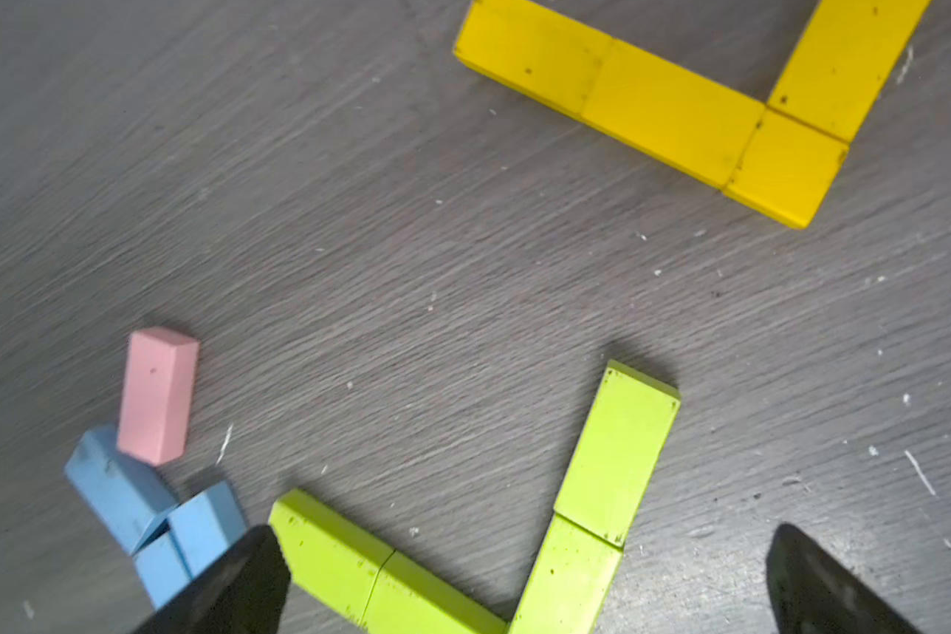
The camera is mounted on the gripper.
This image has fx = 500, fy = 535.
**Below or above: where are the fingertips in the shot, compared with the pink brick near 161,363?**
The fingertips appear below the pink brick near 161,363 in the shot.

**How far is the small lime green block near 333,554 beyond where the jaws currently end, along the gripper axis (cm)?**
8.8 cm in the pointing direction.

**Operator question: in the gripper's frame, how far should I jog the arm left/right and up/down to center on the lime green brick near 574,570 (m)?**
Move the gripper 0.015 m right and 0.105 m down.

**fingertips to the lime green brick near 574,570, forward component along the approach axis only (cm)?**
That'd be 6.6 cm.

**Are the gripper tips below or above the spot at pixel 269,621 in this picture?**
In the picture, the gripper tips are above the spot at pixel 269,621.

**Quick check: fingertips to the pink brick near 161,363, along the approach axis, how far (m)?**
Roughly 0.143 m.

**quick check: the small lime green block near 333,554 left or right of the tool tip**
Left, as far as I can tell.

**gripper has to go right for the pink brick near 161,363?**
no

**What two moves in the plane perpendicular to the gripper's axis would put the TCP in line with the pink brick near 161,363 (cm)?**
The alignment correction needed for the pink brick near 161,363 in the gripper's frame is 19.5 cm left and 6.9 cm down.

